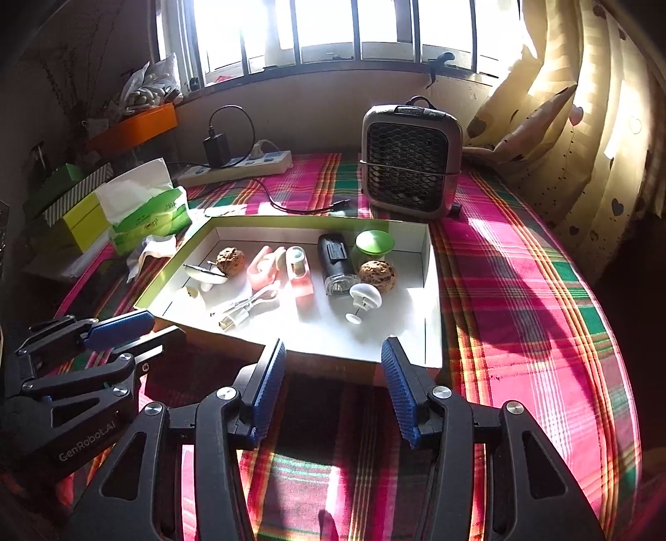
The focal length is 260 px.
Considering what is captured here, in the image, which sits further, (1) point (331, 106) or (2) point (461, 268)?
(1) point (331, 106)

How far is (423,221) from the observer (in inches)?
11.45

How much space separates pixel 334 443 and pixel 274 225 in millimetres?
215

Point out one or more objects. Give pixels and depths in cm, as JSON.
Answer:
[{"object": "green-lidded jar", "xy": [374, 246], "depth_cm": 21.2}, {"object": "power strip", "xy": [237, 167], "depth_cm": 44.2}, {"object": "grey fan heater", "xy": [410, 167], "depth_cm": 25.4}, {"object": "white mushroom-shaped knob", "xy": [365, 296], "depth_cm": 18.8}, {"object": "black cylinder", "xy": [336, 264], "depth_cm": 21.3}]

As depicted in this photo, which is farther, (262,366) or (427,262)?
(427,262)

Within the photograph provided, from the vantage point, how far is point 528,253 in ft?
0.787

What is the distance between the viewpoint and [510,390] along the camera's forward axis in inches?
5.44

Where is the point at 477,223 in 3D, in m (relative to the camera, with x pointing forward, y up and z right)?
(0.289, 0.073, 0.191)

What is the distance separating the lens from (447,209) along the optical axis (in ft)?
0.881

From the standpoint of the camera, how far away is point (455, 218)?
0.298 meters

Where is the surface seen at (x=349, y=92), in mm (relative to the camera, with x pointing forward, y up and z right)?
(466, 423, 41)

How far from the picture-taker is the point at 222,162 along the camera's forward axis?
1.498 ft

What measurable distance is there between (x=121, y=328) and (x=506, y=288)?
1.047 feet

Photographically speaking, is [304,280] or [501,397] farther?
[304,280]

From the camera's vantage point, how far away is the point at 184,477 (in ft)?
0.363

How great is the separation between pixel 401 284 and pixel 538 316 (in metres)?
0.140

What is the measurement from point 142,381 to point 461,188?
19.36 inches

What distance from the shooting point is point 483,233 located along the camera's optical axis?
271 millimetres
